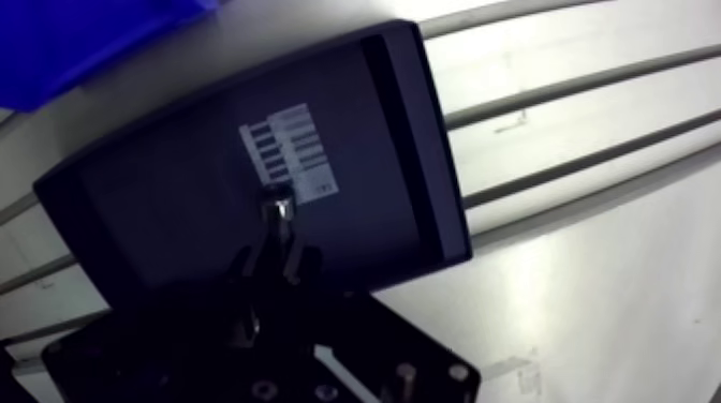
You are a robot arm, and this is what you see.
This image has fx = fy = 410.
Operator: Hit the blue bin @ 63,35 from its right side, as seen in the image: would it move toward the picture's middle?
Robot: No.
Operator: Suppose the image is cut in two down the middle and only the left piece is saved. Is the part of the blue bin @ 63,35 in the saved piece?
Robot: Yes.
